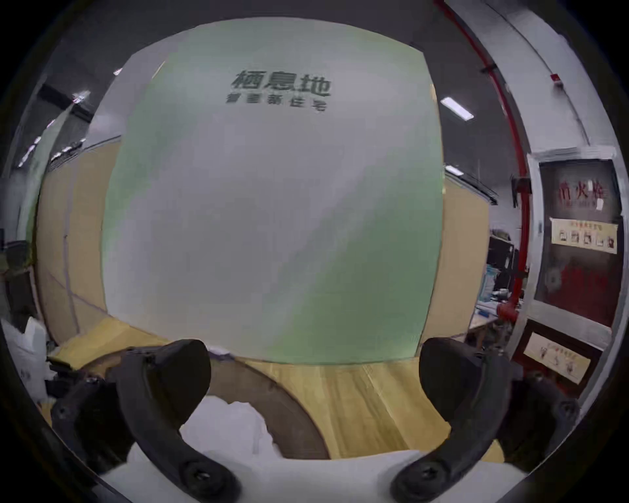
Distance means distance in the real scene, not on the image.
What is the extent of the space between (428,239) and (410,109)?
1.497 feet

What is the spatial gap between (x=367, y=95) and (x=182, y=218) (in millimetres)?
664

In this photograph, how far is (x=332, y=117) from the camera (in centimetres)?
43.9

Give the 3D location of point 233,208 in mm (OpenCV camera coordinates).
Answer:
(-200, -108, 425)

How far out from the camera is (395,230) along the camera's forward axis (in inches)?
19.02

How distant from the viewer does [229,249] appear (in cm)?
43.1

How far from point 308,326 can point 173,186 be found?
53.5 cm

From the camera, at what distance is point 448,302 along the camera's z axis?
23.46 inches

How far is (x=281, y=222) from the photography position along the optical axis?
0.444m

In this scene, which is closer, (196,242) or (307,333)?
(196,242)

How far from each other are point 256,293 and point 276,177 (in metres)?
0.296

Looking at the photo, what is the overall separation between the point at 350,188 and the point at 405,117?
350mm

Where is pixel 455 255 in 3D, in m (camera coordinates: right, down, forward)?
(0.532, 0.013, 0.575)

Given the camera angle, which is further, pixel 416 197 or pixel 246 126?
pixel 416 197

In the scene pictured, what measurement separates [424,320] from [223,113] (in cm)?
89.1

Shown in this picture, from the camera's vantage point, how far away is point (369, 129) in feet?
1.490

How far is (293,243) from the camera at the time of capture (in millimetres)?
452

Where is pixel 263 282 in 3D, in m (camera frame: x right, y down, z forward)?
(-0.128, 0.076, 0.449)

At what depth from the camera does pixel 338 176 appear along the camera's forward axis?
17.85 inches

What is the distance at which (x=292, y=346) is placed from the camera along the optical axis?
1.552 ft
